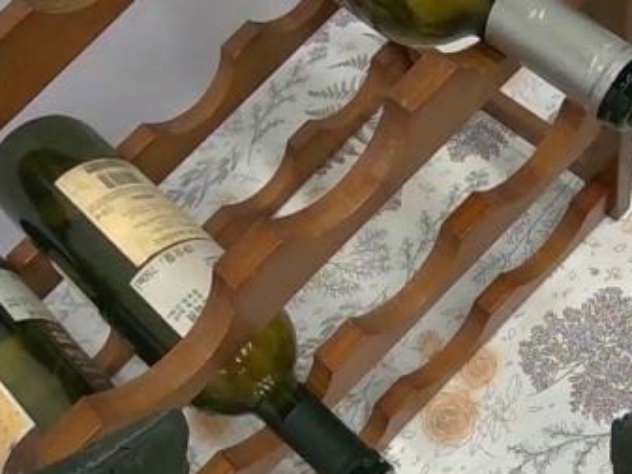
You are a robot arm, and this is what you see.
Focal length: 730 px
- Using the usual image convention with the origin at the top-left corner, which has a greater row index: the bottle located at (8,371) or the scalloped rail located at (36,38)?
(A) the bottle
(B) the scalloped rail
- A
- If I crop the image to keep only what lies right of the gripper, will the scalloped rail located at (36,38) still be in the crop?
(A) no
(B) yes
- A
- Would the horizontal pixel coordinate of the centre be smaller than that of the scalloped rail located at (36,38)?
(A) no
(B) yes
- A
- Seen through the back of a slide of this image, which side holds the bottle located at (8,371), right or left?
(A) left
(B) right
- B
